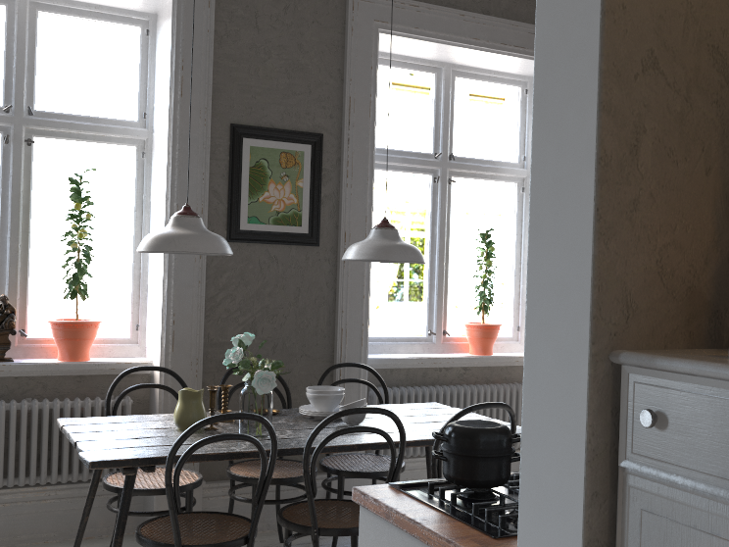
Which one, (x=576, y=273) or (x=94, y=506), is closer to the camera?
(x=576, y=273)

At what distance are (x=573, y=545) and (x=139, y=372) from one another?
3.55m

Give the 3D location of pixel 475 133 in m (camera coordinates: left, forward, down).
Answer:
(-1.27, 9.86, -1.59)

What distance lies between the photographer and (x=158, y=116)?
4.64m

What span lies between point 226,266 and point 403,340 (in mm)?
1395

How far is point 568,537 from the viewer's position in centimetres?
137

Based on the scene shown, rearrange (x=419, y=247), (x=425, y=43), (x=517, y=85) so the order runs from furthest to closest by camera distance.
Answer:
(x=419, y=247)
(x=517, y=85)
(x=425, y=43)

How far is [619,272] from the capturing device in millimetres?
1356

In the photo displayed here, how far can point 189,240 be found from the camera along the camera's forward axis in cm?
337

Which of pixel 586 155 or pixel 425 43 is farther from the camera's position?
pixel 425 43

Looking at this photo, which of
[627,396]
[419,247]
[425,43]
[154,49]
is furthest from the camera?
[419,247]

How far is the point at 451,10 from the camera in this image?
5082 mm

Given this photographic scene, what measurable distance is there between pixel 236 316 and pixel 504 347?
2002 millimetres

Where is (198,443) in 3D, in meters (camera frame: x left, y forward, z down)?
(0.56, 2.93, 0.57)

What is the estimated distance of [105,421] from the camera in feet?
12.4

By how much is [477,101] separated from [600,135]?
876cm

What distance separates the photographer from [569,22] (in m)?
1.41

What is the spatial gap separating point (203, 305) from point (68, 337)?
2.23 ft

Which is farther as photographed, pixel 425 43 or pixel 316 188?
pixel 425 43

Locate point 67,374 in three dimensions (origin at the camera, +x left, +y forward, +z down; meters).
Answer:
(1.49, 4.42, 0.51)

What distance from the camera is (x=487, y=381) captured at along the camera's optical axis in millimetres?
5526

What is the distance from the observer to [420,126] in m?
9.56

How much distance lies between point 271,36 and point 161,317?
159cm
